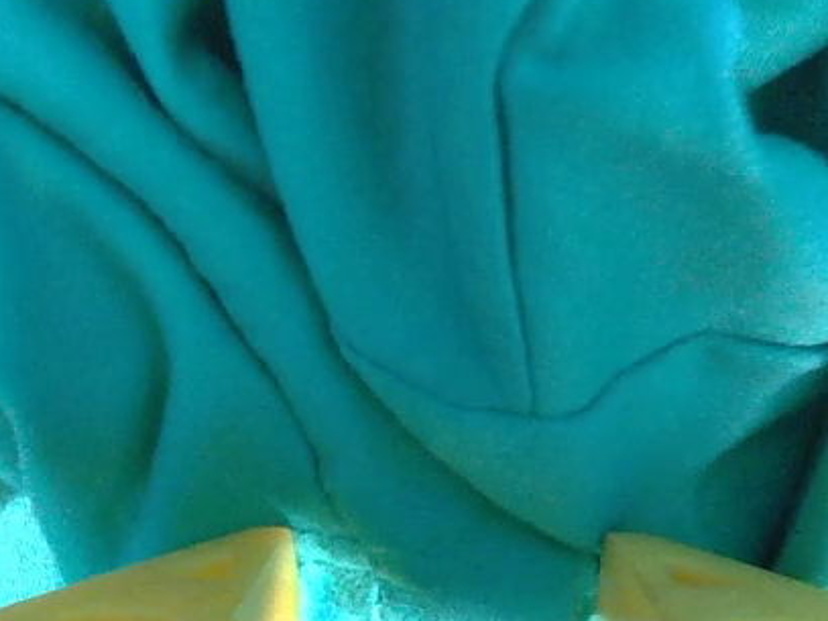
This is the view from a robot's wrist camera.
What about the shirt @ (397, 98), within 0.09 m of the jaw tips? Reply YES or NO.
YES
